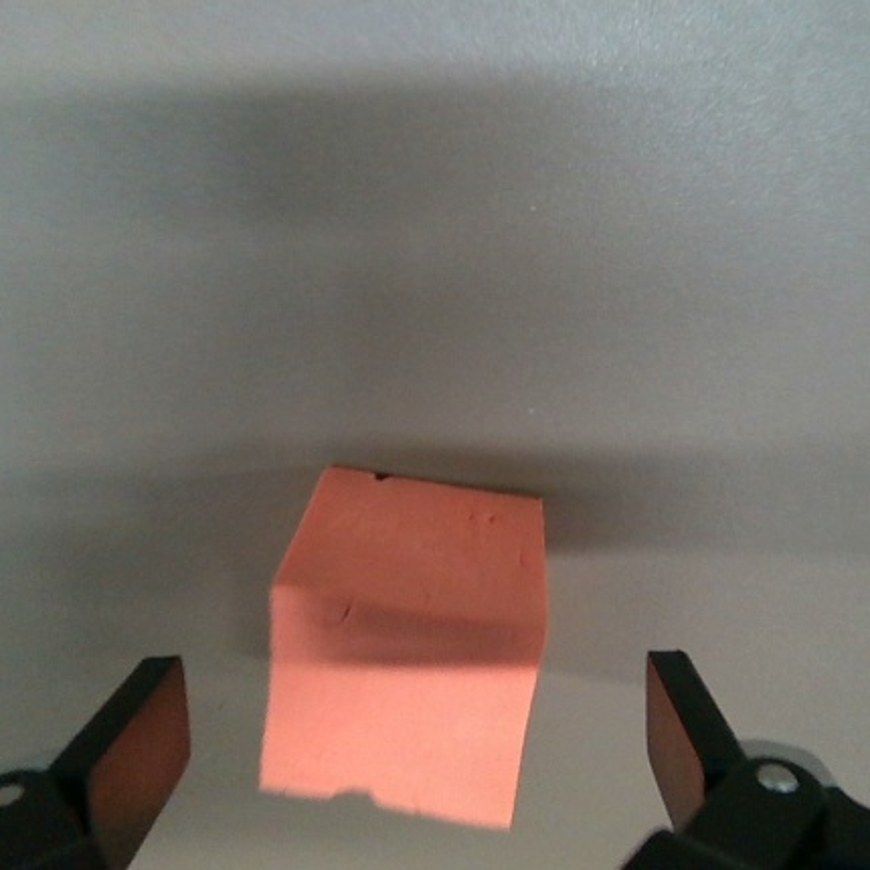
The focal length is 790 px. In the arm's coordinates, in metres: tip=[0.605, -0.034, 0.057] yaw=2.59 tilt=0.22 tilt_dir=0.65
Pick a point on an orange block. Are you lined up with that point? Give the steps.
Orange block: pixel (409, 670)
Where the gripper would land: (424, 643)
Error right in the image ≈ -0.002 m
Error up in the image ≈ -0.007 m
Image right, in the arm's axes = (cos(yaw), sin(yaw)) = (cos(2.59), sin(2.59)) = (-0.852, 0.524)
Image up, in the arm's axes = (-sin(yaw), cos(yaw)) = (-0.524, -0.852)
Move = error right * image right + error up * image up = -0.002 * (-0.852, 0.524) + (-0.007) * (-0.524, -0.852) = (0.005, 0.005) m
New position = tip + move = (0.605, -0.034) + (0.005, 0.005) = (0.610, -0.029) m
Length of the move = sqrt(0.005^2 + 0.005^2) = 0.007 m
Lined up (within 0.02 m)? 0.007 < 0.02, so yes
